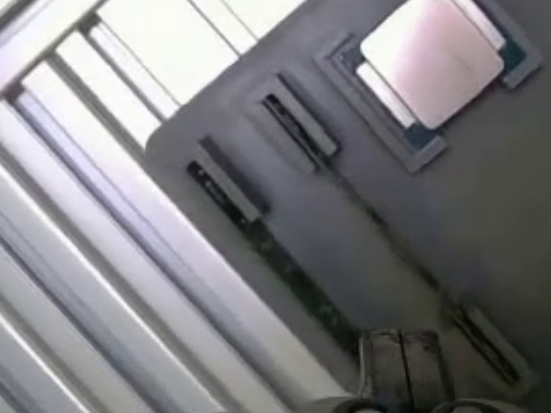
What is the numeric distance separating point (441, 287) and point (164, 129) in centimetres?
12.1

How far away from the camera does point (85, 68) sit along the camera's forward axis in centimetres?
31.6

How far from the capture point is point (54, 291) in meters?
0.330

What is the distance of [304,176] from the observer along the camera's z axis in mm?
306

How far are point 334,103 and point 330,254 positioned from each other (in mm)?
57

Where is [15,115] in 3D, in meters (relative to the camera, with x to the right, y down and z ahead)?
(-0.101, -0.036, 0.322)

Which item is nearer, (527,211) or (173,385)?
(527,211)

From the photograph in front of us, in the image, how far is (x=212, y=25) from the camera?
0.309 m

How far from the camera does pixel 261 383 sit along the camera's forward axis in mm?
326

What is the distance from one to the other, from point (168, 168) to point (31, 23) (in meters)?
0.079

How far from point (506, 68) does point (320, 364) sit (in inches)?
5.27

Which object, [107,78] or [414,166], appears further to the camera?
[107,78]

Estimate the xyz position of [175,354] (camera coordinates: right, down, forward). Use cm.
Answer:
(-3.8, 5.7, 32.7)

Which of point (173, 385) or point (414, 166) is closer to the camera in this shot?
point (414, 166)

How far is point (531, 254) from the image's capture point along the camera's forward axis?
0.302 meters

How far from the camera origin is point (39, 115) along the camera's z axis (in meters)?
0.322

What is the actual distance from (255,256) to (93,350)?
74 millimetres

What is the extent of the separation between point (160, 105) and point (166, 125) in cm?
1.1

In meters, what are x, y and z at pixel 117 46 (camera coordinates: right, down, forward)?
(-0.061, -0.063, 0.315)

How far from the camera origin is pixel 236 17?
0.307m

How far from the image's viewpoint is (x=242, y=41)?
311 millimetres
